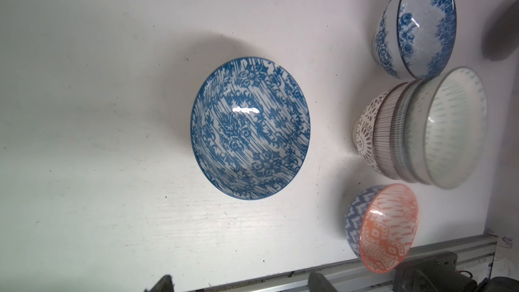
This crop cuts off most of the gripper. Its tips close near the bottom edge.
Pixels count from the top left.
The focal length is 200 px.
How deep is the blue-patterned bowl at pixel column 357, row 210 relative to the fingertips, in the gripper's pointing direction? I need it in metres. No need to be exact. Close to 0.15 m.
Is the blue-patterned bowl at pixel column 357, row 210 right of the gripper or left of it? Right, as far as I can tell.
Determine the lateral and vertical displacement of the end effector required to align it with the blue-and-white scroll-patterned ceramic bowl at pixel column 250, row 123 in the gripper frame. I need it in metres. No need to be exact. The gripper should go 0.01 m to the right and 0.03 m up.
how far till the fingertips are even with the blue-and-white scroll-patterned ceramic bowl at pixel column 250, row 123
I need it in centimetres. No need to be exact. That'd be 16 cm.
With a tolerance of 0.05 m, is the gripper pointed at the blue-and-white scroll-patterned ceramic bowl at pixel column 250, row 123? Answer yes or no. yes
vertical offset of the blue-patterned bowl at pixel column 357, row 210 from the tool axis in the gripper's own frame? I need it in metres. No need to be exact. The up/down offset of the blue-patterned bowl at pixel column 357, row 210 from the tool axis, in the gripper's own frame, is 0.07 m down.
